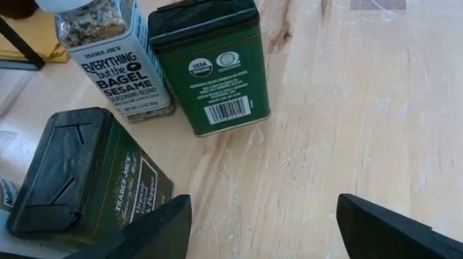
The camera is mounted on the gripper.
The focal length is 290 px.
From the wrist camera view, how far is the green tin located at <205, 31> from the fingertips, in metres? 0.092
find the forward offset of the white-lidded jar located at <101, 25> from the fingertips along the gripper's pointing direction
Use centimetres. 7.6
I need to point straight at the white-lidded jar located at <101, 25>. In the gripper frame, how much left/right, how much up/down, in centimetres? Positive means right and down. [-8.3, -7.2]
